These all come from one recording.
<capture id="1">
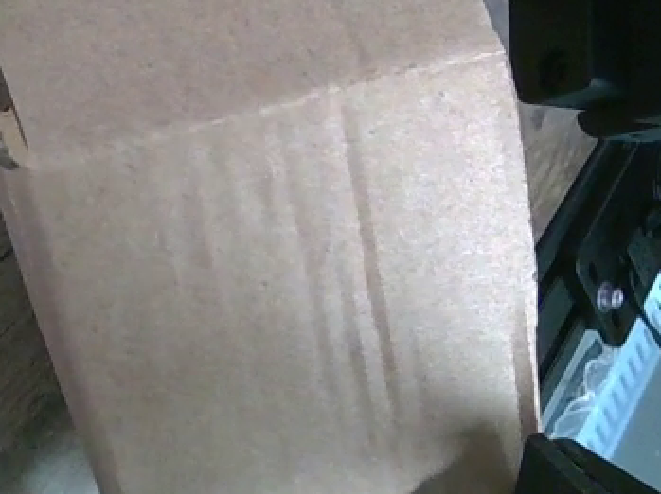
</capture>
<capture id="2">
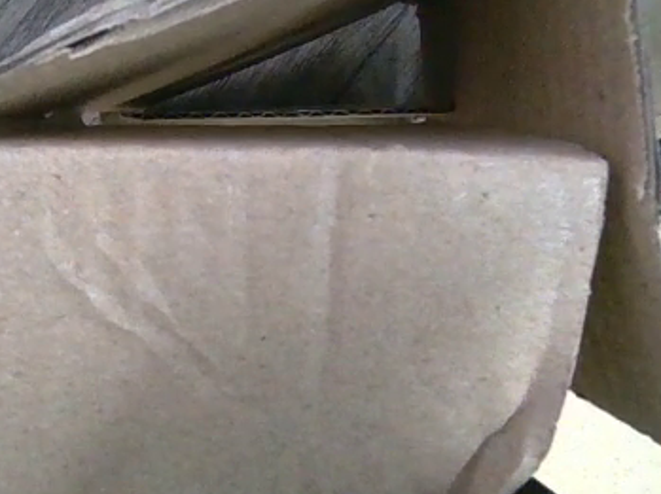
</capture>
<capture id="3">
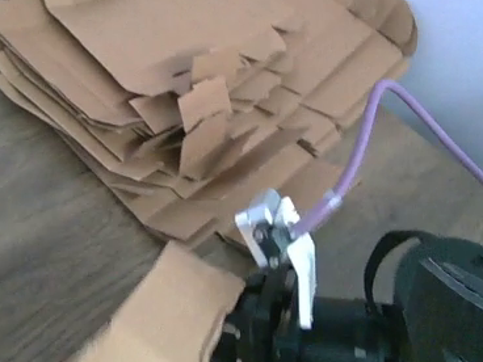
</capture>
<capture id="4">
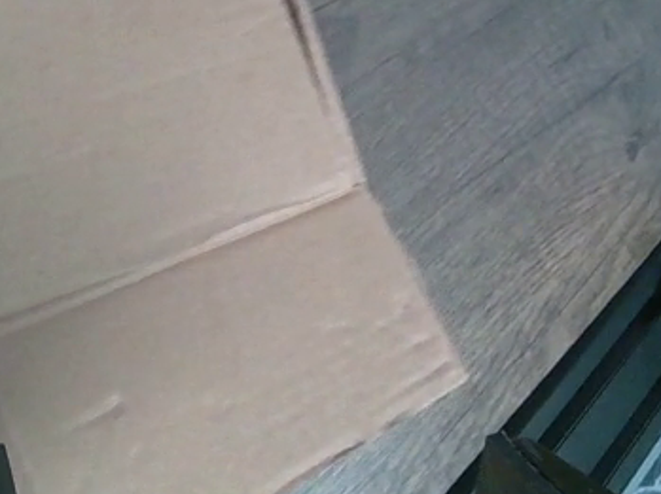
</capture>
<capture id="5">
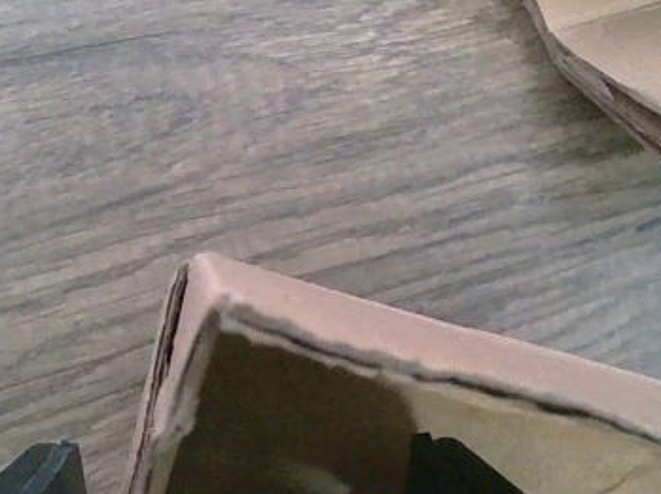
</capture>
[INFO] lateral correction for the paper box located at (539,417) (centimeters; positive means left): -3.7
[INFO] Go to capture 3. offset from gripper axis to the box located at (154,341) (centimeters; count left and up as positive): [+0.9, -15.2]
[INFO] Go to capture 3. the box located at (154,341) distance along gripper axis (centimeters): 12.0
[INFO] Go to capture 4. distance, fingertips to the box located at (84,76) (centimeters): 10.4
